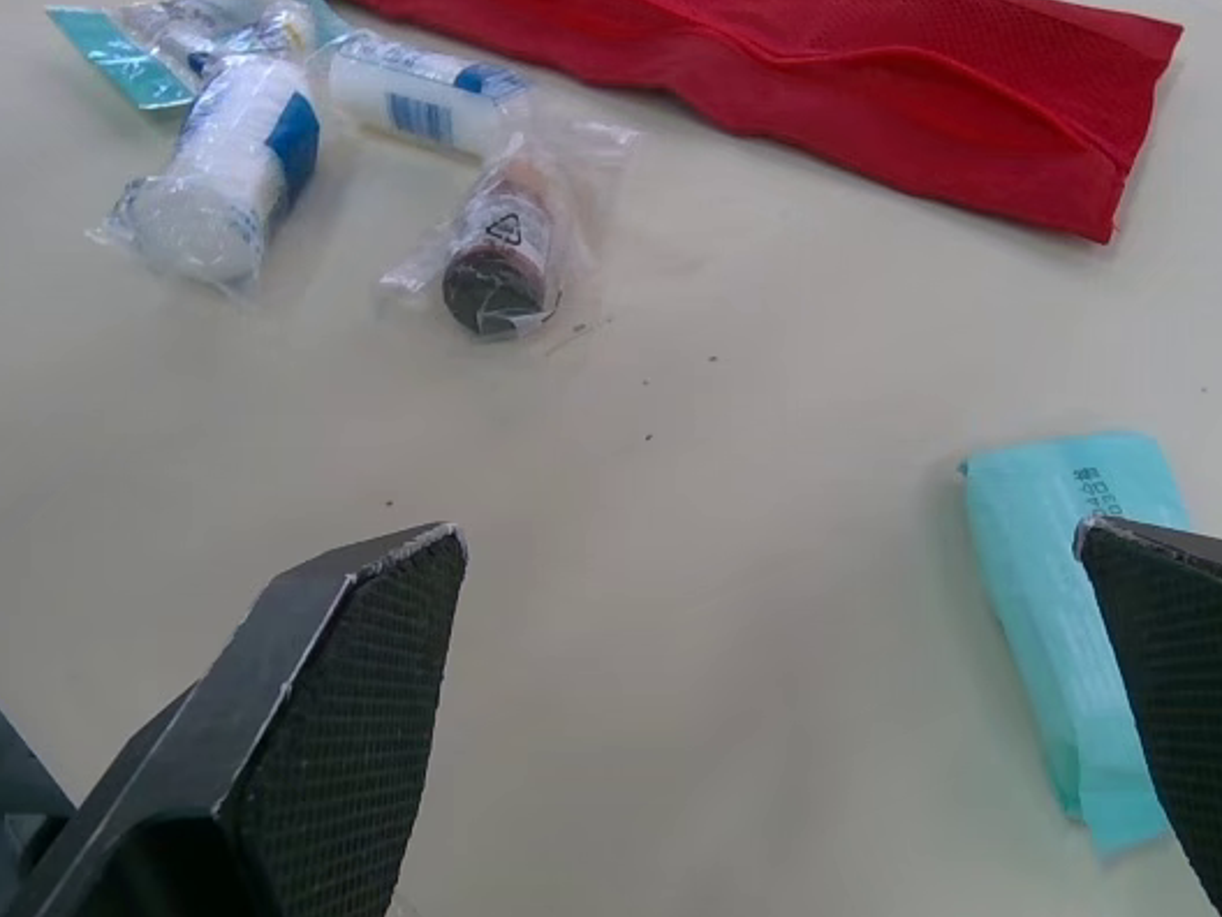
- For my lab report, what is the width of the white roll at <427, 98>? Tell me briefly.
- In reality, the white roll at <427, 98> is 0.029 m wide.
- the white roll at <427, 98> or the teal packet at <1028, 494> nearer to camera
Answer in a sentence.
- Of the white roll at <427, 98> and the teal packet at <1028, 494>, the one in front from the camera's view is the teal packet.
